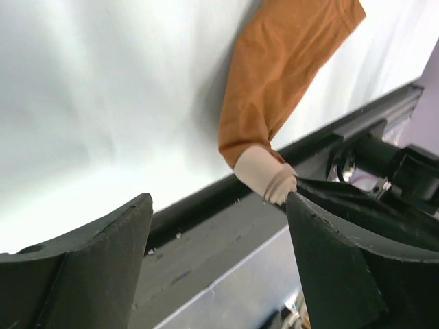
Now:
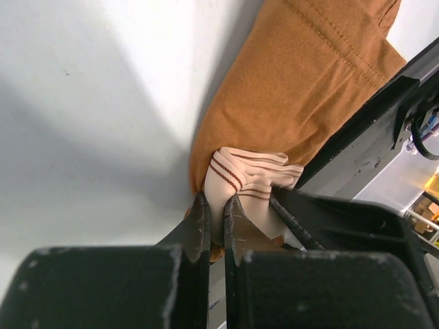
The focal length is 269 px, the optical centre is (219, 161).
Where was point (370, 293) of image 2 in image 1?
on the gripper
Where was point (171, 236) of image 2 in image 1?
on the gripper
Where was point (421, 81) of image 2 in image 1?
[344, 139]
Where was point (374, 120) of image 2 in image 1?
[315, 153]
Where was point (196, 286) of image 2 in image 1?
on the gripper
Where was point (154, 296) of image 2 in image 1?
on the gripper
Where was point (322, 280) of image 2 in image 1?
on the gripper
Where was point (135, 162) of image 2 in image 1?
[196, 98]
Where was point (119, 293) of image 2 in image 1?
on the gripper
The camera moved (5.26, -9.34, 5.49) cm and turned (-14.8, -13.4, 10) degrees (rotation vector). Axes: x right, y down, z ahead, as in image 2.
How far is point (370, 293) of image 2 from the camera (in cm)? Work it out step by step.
Match in image 1: it moves with the camera, so can't triangulate
Depth by eye ~ 3.1 cm
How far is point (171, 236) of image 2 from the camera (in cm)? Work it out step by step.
Match in image 1: it moves with the camera, so can't triangulate
Depth by eye ~ 8.6 cm
